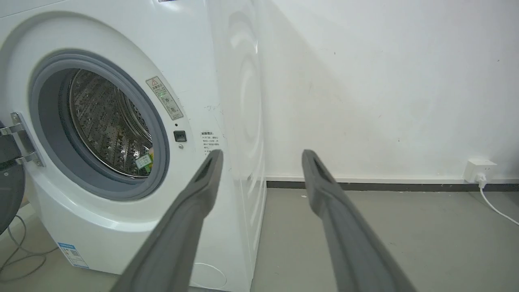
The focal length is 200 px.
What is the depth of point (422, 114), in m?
0.76
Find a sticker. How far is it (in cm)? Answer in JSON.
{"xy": [154, 82], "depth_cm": 34.7}
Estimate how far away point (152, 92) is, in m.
0.36
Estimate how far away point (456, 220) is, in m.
0.72
